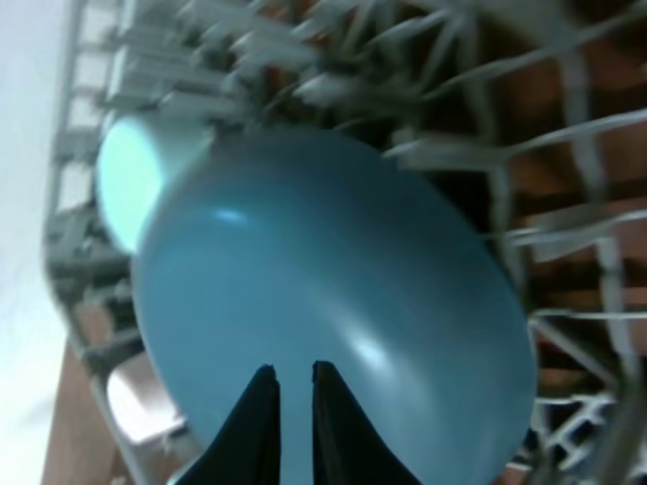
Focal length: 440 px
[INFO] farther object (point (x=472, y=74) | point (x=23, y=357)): point (x=23, y=357)
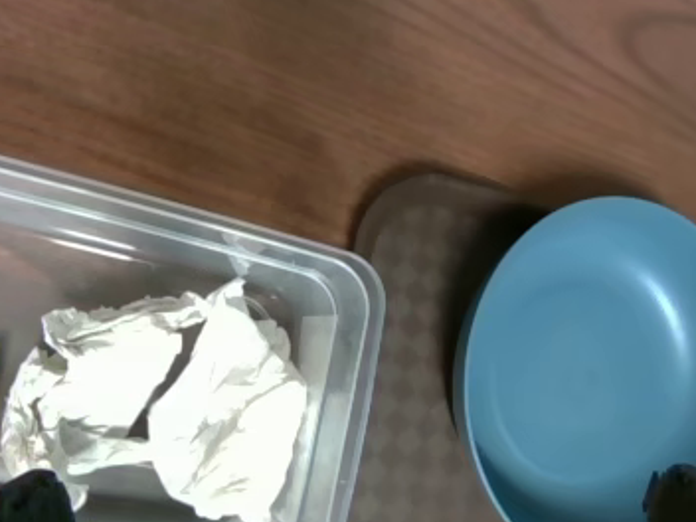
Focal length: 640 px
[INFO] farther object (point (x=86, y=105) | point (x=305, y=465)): point (x=86, y=105)
